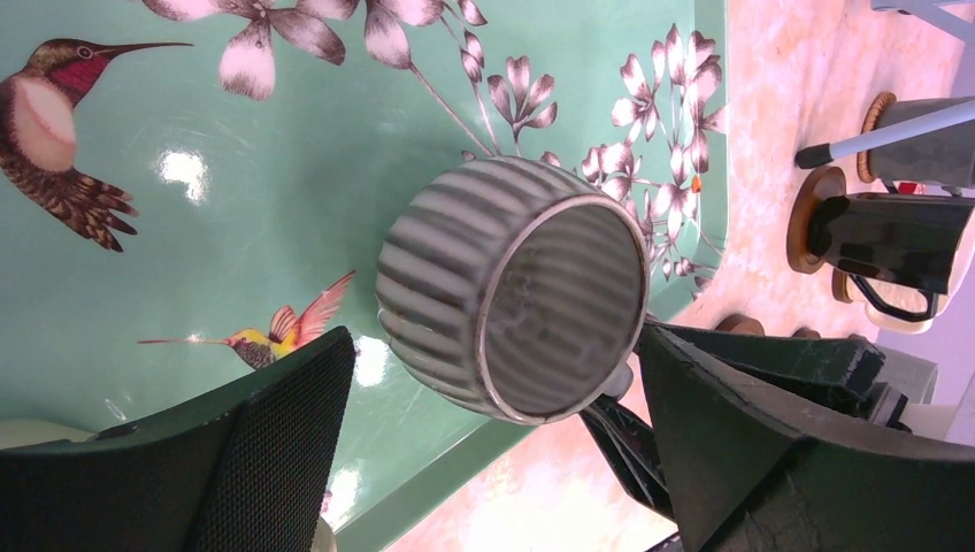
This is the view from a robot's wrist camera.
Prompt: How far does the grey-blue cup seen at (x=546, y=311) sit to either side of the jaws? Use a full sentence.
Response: For the fingers to line up with the grey-blue cup seen at (x=546, y=311), the hand should shift 2.1 cm right.

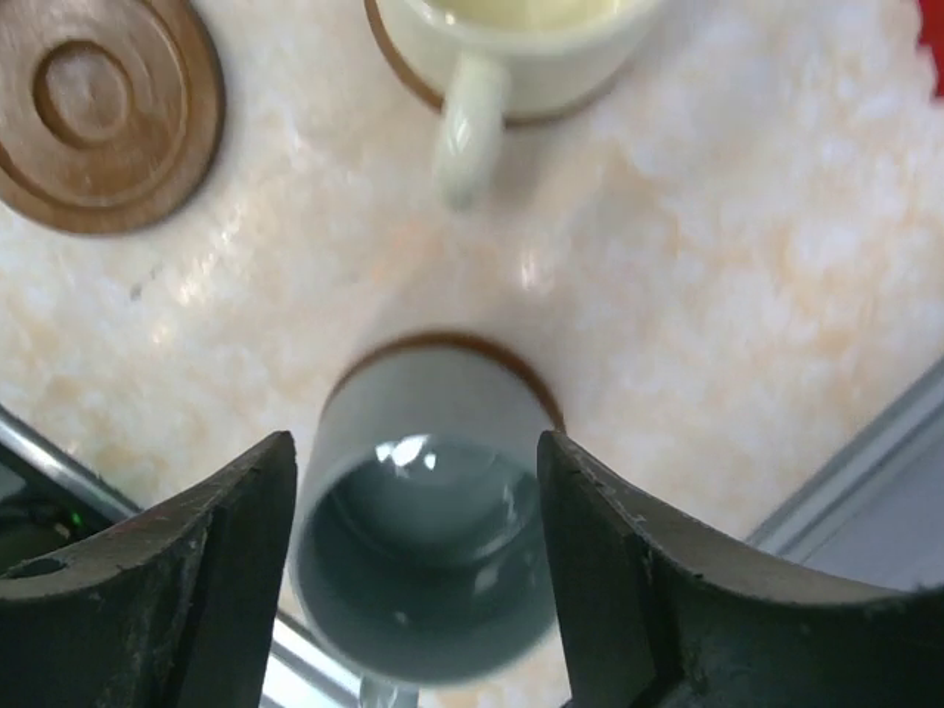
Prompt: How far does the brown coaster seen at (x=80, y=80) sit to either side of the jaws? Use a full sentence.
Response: For the fingers to line up with the brown coaster seen at (x=80, y=80), the hand should shift 13.4 cm left.

